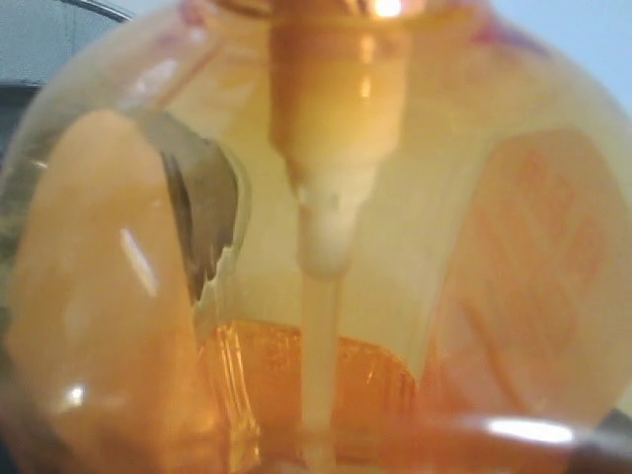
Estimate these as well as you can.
Distance of pixel 617,63 relative to pixel 570,14? Measure in centimeters. Number only.
Answer: 5.3
What is the distance between the camera and pixel 570,14? Measure in centimeters. Number only.
Answer: 38.9
How far does the camera sit from pixel 617,63? Measure in centimeters. Number only.
Answer: 38.0
So how far away from us is pixel 612,65 in this picture? Measure in centimeters. Number only.
Answer: 38.3
